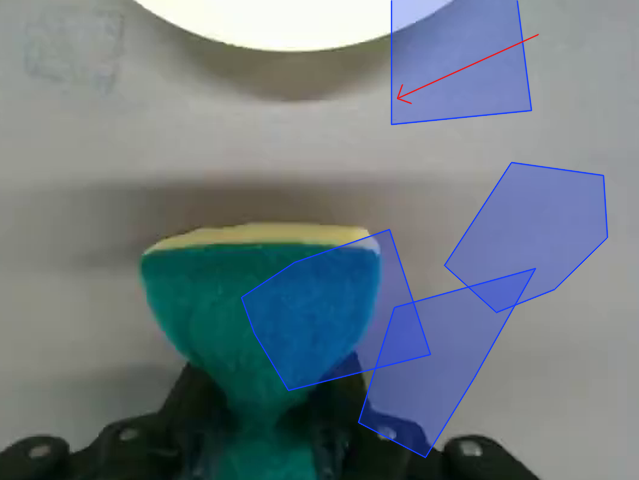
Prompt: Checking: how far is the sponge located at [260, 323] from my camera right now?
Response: The depth is 119 millimetres.

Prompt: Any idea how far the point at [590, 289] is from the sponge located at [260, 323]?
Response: My estimate is 120 millimetres.

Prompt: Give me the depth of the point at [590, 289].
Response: Maybe 166 millimetres.

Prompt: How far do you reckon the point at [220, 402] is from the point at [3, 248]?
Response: 97 millimetres or so.

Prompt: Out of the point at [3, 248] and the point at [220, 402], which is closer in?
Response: The point at [220, 402] is closest.

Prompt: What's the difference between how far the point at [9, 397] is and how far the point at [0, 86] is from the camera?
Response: Just about 25 millimetres.

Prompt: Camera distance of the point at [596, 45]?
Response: Roughly 147 millimetres.

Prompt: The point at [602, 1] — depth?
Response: About 144 millimetres from the camera.

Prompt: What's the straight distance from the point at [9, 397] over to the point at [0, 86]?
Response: Looks like 111 millimetres.

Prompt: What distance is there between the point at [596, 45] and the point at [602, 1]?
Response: Somewhere around 13 millimetres.

